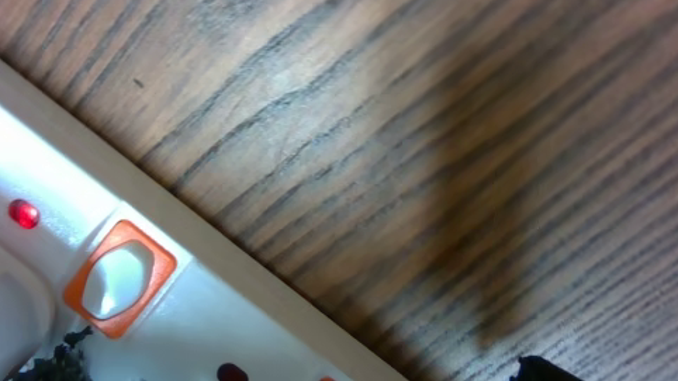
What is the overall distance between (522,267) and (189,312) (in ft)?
0.243

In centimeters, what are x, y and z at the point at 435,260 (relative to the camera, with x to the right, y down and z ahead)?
(2.2, 1.6, 10.7)

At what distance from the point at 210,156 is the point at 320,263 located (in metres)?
0.037

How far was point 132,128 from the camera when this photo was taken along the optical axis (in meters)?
0.108

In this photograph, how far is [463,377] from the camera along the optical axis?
0.113 metres

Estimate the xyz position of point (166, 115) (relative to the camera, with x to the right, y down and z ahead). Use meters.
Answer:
(-0.041, -0.018, 0.107)

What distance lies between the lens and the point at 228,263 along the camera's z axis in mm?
100

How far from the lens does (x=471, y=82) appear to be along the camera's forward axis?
0.324ft

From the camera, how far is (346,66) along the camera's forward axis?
10.1cm

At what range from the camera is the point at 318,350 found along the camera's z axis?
0.095 m

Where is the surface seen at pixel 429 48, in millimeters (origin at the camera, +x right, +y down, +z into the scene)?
(19, -30, 98)

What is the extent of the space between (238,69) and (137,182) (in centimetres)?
3.5

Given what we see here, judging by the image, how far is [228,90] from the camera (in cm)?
10.4

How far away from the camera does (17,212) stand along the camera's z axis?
0.287ft

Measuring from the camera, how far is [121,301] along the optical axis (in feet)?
0.293

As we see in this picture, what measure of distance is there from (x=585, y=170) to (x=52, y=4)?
12.5 cm

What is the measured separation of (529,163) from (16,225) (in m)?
0.108
